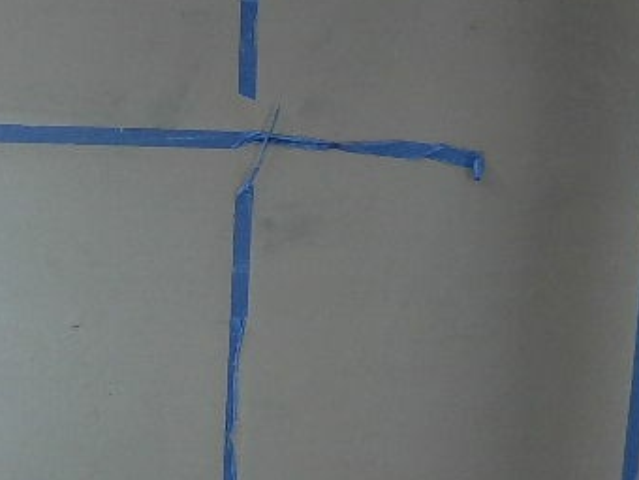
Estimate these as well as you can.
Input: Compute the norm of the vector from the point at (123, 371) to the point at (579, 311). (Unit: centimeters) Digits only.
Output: 26.7
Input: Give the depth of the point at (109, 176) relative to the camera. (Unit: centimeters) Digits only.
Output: 47.9
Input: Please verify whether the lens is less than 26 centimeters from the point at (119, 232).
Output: No
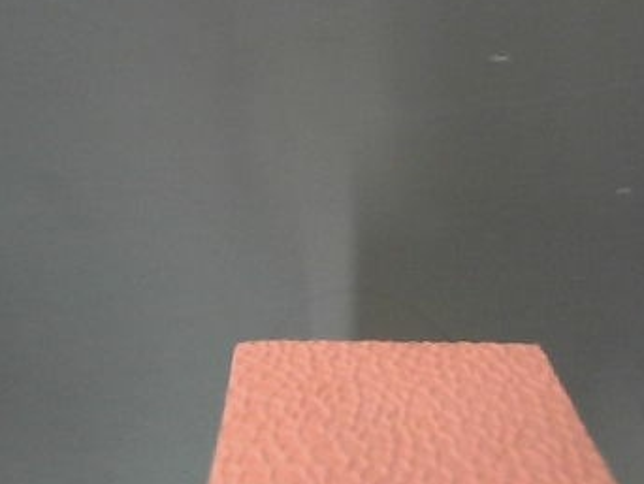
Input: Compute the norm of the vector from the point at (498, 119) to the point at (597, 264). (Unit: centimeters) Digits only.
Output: 4.5
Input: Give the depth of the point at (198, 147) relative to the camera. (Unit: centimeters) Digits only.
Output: 21.9
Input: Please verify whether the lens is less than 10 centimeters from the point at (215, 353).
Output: No
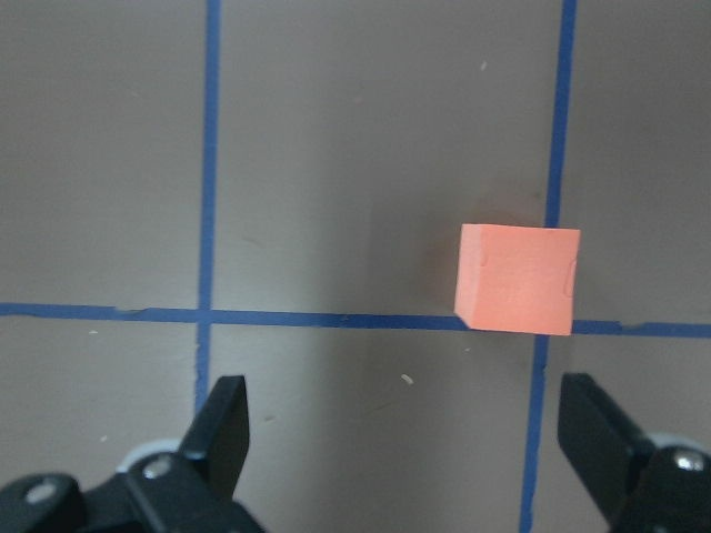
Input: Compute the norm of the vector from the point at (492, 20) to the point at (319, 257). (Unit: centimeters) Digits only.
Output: 20.2
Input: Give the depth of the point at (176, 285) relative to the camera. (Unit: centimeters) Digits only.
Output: 37.2
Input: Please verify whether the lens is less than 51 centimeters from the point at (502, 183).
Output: Yes
